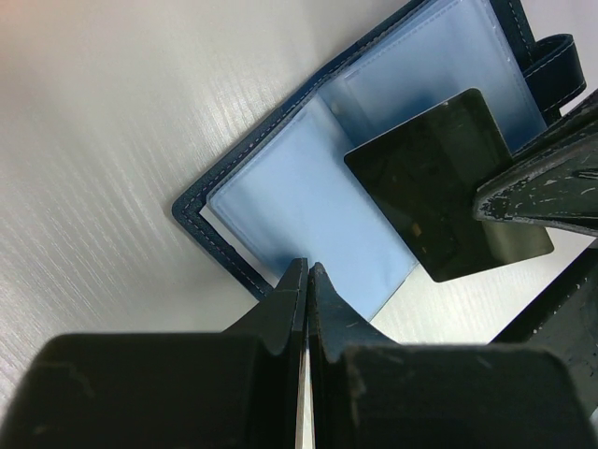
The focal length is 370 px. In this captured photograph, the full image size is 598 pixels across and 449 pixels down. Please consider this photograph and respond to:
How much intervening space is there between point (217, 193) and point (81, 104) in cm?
5.1

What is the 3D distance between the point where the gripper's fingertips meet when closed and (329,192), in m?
0.035

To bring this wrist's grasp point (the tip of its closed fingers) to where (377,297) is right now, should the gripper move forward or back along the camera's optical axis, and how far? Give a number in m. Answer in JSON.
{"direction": "forward", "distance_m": 0.024}

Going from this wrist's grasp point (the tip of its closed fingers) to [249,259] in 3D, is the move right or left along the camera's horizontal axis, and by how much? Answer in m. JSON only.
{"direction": "left", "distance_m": 0.022}

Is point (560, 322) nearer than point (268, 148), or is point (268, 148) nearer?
point (268, 148)

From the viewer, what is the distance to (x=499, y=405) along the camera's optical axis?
3.0cm

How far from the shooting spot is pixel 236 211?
139 mm

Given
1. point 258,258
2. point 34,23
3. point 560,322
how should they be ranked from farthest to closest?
point 560,322 → point 258,258 → point 34,23

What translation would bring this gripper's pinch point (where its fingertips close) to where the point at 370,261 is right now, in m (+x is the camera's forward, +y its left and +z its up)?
(0.019, -0.030, 0.002)

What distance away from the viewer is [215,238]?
0.138 metres

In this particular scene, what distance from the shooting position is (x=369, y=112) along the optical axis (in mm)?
147

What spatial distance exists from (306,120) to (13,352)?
0.129 m

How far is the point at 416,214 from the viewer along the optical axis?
156 millimetres

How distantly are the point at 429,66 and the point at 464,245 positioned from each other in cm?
7.5

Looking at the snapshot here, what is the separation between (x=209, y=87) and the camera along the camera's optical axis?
0.132 metres

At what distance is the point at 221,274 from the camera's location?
14.4 centimetres

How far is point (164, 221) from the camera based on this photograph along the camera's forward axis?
0.132m

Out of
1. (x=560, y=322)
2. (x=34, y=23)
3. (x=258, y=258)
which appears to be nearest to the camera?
(x=34, y=23)

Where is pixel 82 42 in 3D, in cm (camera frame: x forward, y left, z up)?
(11.3, 6.9, 5.7)

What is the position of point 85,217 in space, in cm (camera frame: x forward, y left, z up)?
(12.0, 7.2, 0.3)

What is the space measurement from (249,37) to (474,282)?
18.0 cm

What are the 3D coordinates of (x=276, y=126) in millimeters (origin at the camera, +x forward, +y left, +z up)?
(143, 11, 39)

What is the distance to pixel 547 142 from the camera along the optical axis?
0.126m

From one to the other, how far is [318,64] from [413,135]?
0.166 feet

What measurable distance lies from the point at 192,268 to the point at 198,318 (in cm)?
2.0

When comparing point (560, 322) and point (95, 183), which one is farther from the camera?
point (560, 322)

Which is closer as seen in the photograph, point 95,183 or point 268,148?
point 95,183
